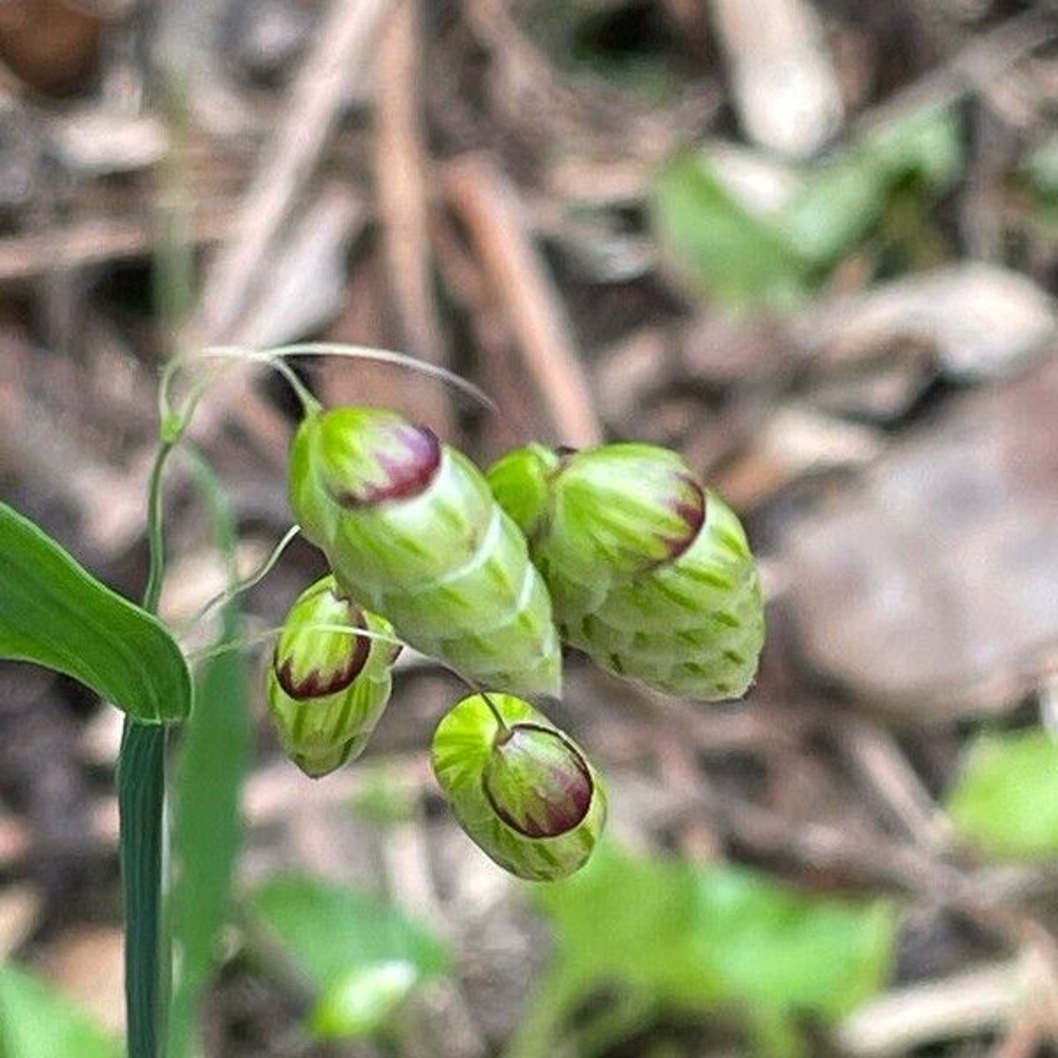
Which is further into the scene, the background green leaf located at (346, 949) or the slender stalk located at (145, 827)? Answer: The background green leaf.
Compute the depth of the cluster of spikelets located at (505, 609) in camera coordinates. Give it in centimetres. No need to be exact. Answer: 12 centimetres.
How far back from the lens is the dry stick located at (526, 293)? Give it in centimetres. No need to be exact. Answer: 28 centimetres.
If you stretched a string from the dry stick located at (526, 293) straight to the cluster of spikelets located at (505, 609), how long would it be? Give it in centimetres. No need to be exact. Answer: 16 centimetres.
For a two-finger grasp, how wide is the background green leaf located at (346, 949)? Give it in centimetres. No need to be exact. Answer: 1 centimetre.
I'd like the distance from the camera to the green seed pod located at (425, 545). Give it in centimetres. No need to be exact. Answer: 12 centimetres.
